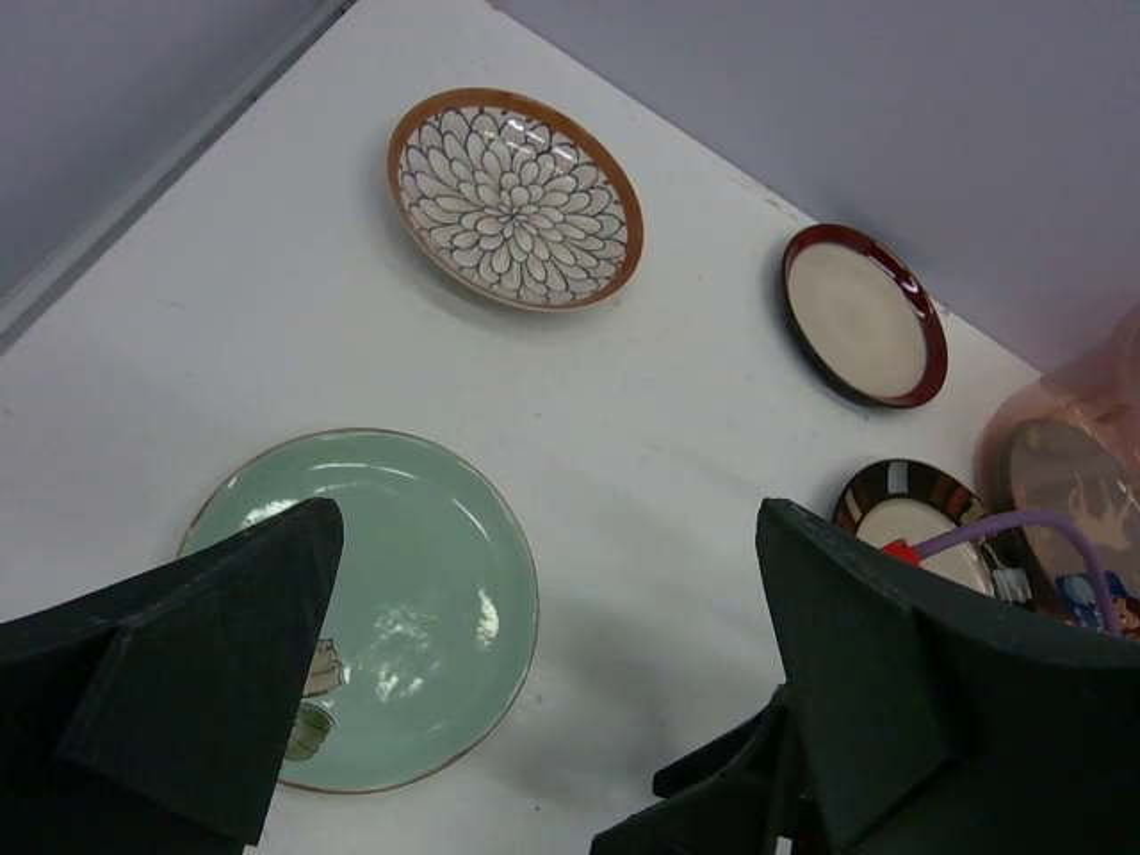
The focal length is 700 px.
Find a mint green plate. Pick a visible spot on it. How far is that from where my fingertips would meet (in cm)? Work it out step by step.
Where the fingertips would meet: at (547, 513), depth ~ 14.9 cm
Mint green plate: at (421, 659), depth ~ 39.0 cm
Forward = object depth - fingertip depth = 39.0 - 14.9 = 24.1 cm
Right of the fingertips ~ -8.0 cm
Down from the fingertips ~ 10.9 cm
Total distance = sqrt(forward**2 + right**2 + down**2) = sqrt(24.1**2 + (-8.0)**2 + 10.9**2) = 27.6 cm
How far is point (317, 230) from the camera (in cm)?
47.4
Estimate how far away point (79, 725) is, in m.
0.072
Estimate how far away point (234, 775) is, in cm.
10.4
